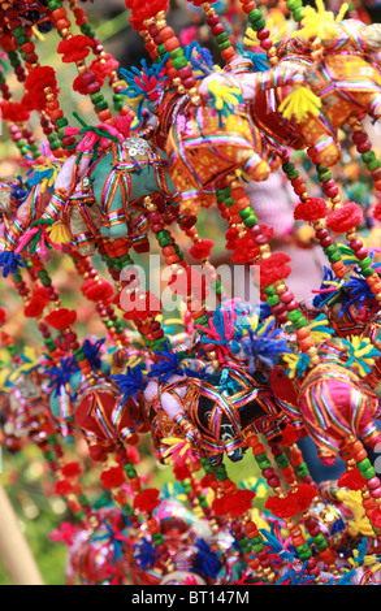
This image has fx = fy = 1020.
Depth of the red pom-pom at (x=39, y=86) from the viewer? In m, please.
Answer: ~0.779 m
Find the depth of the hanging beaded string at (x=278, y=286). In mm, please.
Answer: ~717 mm
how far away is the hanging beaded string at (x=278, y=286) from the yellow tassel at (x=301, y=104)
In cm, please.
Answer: ~12.7 cm
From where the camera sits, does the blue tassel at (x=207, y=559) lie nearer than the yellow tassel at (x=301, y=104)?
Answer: No
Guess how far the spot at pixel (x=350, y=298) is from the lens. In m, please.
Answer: ~0.753 m
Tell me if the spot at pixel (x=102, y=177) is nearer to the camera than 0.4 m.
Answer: No
